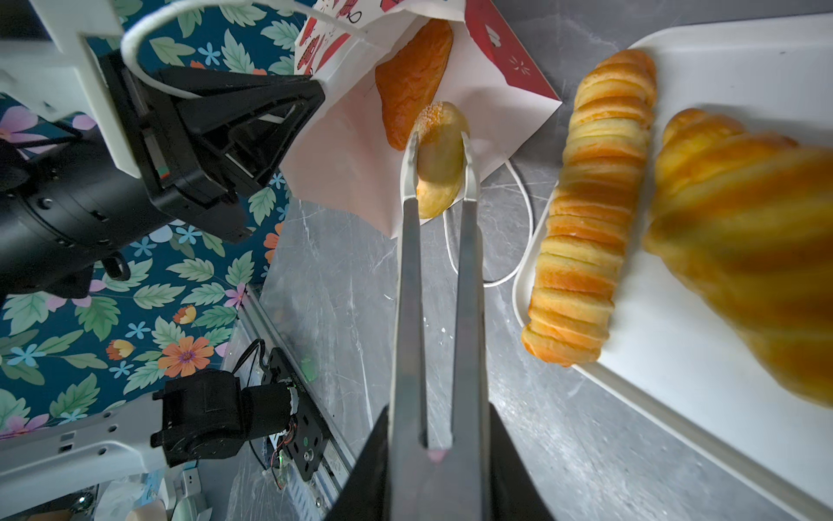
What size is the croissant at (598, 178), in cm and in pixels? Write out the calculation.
True size ≈ 19.7 cm
Edges: (558, 363), (627, 50)
Size in the image = sqrt((627 - 558)^2 + (363 - 50)^2) = 321 px
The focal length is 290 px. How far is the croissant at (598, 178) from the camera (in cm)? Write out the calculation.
Distance from the camera = focal length * true size / size in the image = 290 * 19.7 / 321 = 17.8 cm
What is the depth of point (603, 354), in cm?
19.9
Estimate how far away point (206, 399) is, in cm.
32.9
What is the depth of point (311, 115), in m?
0.197
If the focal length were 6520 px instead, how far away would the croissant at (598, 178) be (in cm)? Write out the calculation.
Distance from the camera = focal length * true size / size in the image = 6520 * 19.7 / 321 = 400.1 cm
